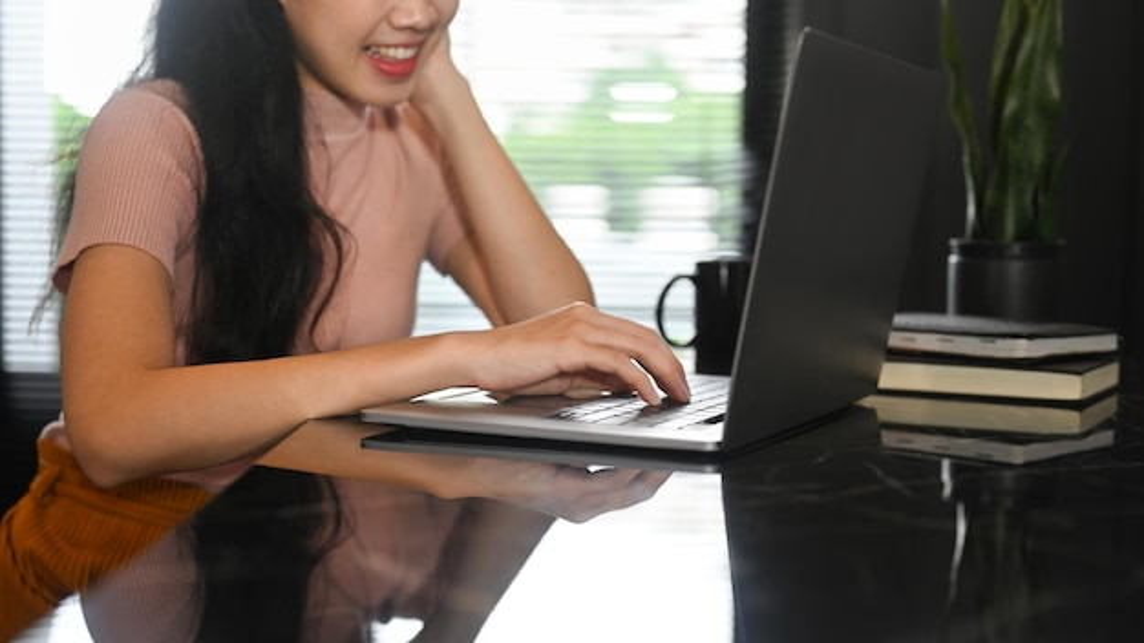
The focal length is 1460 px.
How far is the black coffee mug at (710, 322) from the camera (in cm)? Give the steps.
Opposite edges: (703, 260), (703, 374)
True size ≈ 12.4 cm
Size in the image = 374 - 260 = 114 px
Distance from the camera = focal length × true size / size in the image = 1460 × 12.4 / 114 = 158.8 cm
